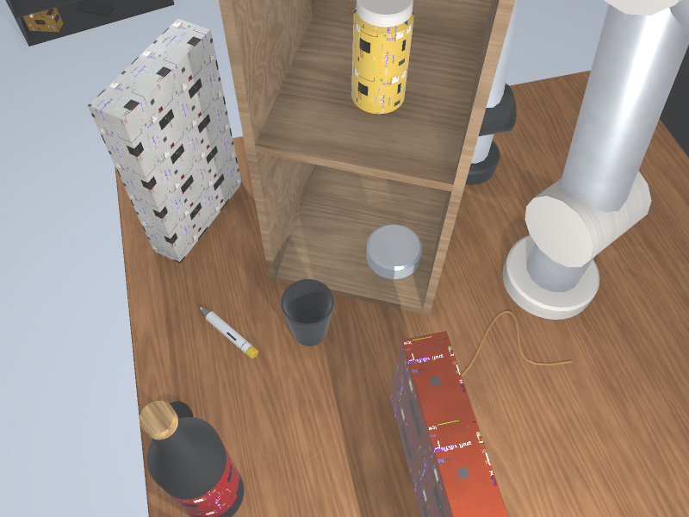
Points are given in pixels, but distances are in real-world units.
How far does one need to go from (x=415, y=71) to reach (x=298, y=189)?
0.938ft

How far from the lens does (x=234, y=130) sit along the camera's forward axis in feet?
7.523

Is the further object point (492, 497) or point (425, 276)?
point (425, 276)

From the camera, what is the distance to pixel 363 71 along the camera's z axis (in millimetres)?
684

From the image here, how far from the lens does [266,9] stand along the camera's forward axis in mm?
647

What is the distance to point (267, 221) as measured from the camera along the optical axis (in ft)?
2.732

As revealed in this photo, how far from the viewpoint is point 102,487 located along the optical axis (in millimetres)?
1605

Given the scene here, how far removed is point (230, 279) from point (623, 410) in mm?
603

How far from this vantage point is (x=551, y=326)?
926mm

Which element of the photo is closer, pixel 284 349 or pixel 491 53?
pixel 491 53

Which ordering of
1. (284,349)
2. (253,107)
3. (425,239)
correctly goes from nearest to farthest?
(253,107) → (284,349) → (425,239)

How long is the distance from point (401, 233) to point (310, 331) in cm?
22.5

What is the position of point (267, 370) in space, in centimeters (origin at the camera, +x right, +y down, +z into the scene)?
(-11.0, 16.1, 88.3)

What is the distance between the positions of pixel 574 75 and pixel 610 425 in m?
0.710

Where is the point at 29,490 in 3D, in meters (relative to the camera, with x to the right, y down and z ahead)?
(-0.816, 0.602, 1.598)

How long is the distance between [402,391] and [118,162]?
0.469 metres

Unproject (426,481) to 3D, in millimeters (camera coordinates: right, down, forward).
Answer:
(94, 253, 701)

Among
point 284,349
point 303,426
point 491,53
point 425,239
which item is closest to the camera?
point 491,53

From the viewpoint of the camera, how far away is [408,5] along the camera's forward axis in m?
0.628

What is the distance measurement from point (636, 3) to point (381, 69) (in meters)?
0.253

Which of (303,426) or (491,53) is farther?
(303,426)

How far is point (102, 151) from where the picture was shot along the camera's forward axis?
2.231 metres

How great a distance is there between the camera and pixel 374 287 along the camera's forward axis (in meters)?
0.945
